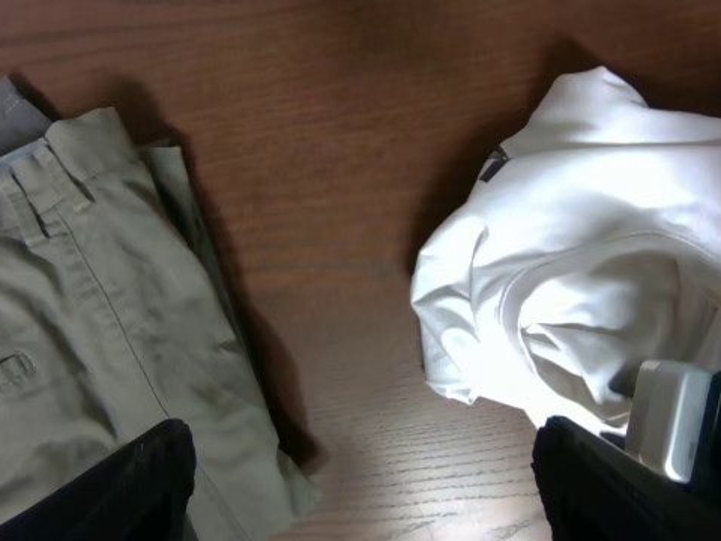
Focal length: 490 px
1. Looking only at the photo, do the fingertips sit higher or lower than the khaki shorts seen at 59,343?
lower
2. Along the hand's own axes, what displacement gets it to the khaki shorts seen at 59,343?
left by 169 mm, down by 82 mm and forward by 153 mm
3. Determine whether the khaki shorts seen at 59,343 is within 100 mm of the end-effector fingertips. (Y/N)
N
